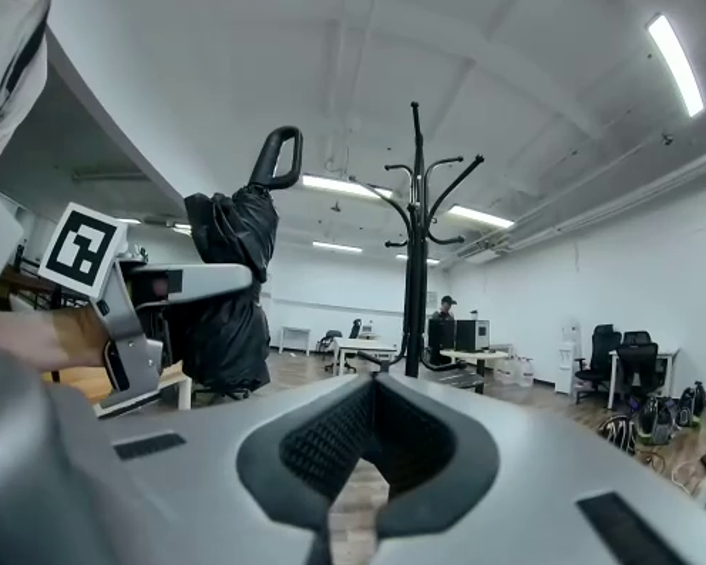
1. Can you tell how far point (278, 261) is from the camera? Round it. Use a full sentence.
The distance from the camera to point (278, 261) is 6.1 metres.
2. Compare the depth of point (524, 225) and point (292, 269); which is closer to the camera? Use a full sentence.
When point (524, 225) and point (292, 269) are compared by distance to the camera, the closer is point (524, 225).
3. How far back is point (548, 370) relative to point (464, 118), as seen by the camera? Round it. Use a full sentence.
The additional distance from the camera to point (548, 370), beyond point (464, 118), is 0.8 metres.
